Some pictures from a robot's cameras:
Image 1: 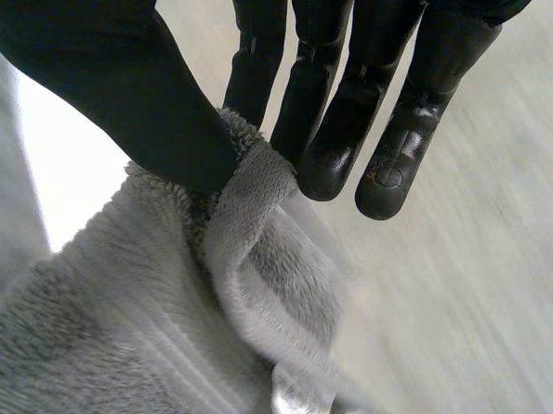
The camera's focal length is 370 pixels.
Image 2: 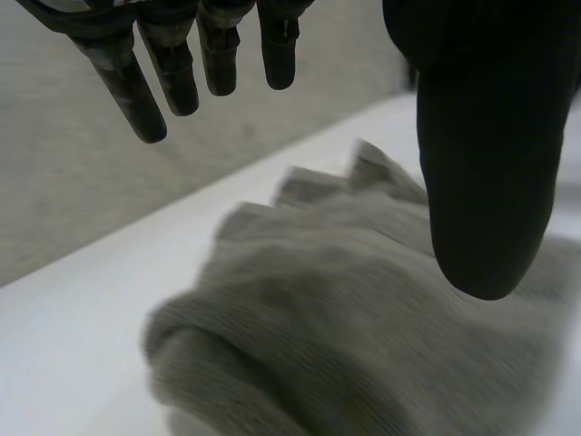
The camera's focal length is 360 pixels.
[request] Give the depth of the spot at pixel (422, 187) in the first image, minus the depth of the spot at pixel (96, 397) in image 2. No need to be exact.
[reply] 27 cm.
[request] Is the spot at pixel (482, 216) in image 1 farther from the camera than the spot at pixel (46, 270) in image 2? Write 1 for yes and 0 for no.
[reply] 0
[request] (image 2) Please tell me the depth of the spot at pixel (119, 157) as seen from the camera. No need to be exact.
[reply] 67 cm.
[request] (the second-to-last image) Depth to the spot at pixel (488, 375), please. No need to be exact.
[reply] 50 cm.
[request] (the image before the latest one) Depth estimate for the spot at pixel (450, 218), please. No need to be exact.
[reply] 55 cm.
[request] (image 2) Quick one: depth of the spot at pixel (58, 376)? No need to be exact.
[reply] 34 cm.
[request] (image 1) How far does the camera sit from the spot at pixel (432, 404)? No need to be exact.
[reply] 52 cm.
